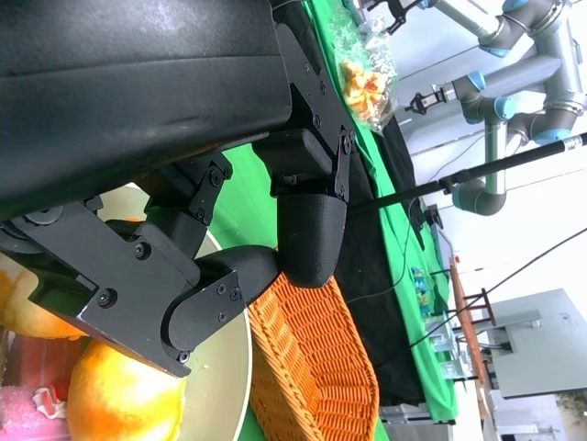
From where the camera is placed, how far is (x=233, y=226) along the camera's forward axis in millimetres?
474

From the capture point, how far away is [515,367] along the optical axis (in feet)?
4.386

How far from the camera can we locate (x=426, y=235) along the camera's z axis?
1522 millimetres

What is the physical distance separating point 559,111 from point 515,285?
3.285ft

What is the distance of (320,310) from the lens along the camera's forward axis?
1.641ft

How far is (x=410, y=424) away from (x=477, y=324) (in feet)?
2.261

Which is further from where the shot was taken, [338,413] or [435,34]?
[435,34]

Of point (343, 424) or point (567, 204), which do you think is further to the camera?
point (567, 204)

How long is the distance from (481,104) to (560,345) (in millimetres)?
938

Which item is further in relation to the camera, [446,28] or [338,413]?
[446,28]

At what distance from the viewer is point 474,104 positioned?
132.8cm

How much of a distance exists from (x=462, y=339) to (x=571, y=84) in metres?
1.095

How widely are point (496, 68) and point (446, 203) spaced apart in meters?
0.719

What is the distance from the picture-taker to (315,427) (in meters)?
0.352

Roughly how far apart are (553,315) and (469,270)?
0.635m

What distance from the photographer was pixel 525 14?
133.0 centimetres

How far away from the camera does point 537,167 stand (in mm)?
1845

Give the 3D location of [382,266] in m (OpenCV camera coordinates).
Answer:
(0.219, 0.120, 0.953)

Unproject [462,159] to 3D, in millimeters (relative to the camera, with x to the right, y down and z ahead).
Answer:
(856, -327, 1883)

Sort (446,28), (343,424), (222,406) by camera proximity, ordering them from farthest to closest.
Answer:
1. (446,28)
2. (343,424)
3. (222,406)

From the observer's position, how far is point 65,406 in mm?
240

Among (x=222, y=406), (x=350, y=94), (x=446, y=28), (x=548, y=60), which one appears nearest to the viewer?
(x=222, y=406)

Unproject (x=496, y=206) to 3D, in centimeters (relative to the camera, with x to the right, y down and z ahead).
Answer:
(79.4, -6.2, 144.3)
